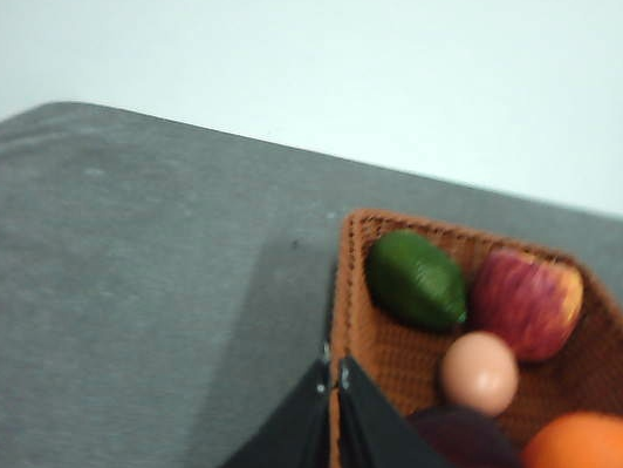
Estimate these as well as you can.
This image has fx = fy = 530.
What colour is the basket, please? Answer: Brown
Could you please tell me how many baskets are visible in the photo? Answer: One
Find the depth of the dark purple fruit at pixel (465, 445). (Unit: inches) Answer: 8.2 inches.
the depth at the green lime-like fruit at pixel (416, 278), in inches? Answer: 14.1 inches.
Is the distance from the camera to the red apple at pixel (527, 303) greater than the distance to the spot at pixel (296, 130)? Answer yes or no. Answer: No.
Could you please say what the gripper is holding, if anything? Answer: Nothing that can be seen
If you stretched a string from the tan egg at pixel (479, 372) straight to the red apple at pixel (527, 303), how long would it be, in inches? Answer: 2.8 inches.
